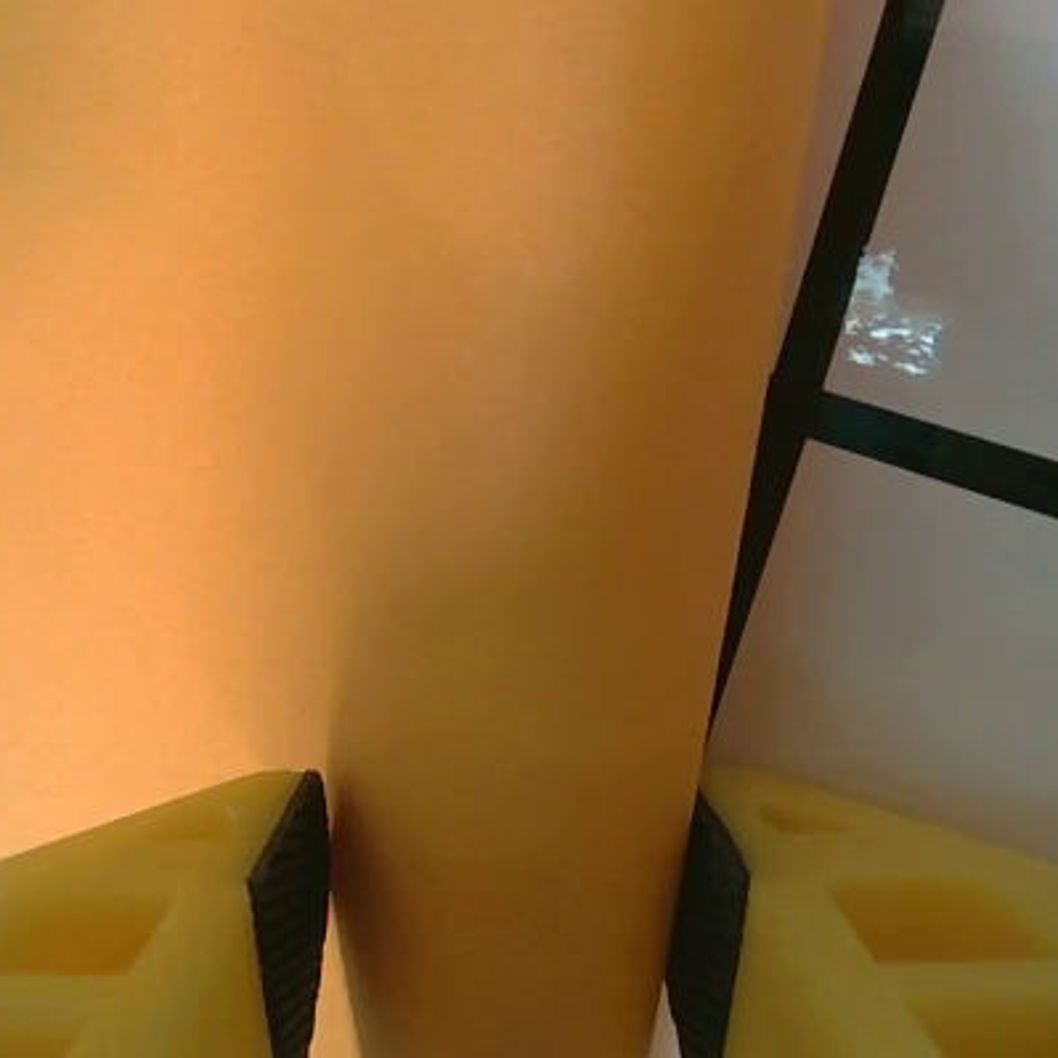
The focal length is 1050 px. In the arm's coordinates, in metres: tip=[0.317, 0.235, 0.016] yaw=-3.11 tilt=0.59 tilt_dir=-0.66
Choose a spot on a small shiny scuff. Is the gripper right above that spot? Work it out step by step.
Small shiny scuff: at (894, 338)
Spot straight below the gripper: (496, 822)
Offset right in the picture ≈ 0.031 m
Offset up in the picture ≈ 0.042 m
Picture right, in the arm's axes = (cos(yaw), sin(yaw)) = (cos(-3.11), sin(-3.11)) = (-1.000, -0.032)
Picture up, in the arm's axes = (-sin(yaw), cos(yaw)) = (0.032, -1.000)
Move = offset right × picture right + offset up × picture up = 0.031 × (-1.000, -0.032) + 0.042 × (0.032, -1.000) = (-0.030, -0.043) m
Goal = tip + move = (0.317, 0.235) + (-0.030, -0.043) = (0.287, 0.192) m
Length of the move = √((-0.030)² + (-0.043)²) = 0.052 m
Lined up (within 0.02 m)? 0.052 ≥ 0.02, so no
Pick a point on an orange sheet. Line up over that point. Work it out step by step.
Orange sheet: at (396, 99)
Spot straight below the gripper: (496, 822)
Offset right in the picture ≈ -0.008 m
Offset up in the picture ≈ 0.063 m
Picture right, in the arm's axes = (cos(yaw), sin(yaw)) = (cos(-3.11), sin(-3.11)) = (-1.000, -0.032)
Picture up, in the arm's axes = (-sin(yaw), cos(yaw)) = (0.032, -1.000)
Move = offset right × picture right + offset up × picture up = -0.008 × (-1.000, -0.032) + 0.063 × (0.032, -1.000) = (0.010, -0.063) m
Goal = tip + move = (0.317, 0.235) + (0.010, -0.063) = (0.327, 0.172) m
Length of the move = √(0.010² + (-0.063)²) = 0.064 m
Already lined up (within 0.02 m)? 0.064 ≥ 0.02, so no
